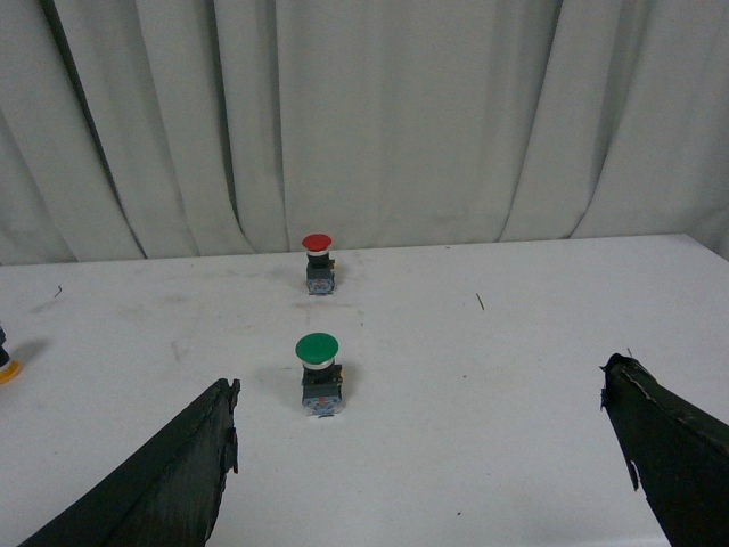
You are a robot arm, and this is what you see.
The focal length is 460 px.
open gripper how much for the green-capped button near (317, 348)? [centimetres]
About 3.8 centimetres.

What's the as-the-crow-flies distance from the green-capped button near (317, 348) to the red-capped button near (317, 242)? [centimetres]
About 21.4 centimetres.

In this picture, how far from the camera is the green-capped button near (317, 348)? [centimetres]
About 40.4 centimetres.

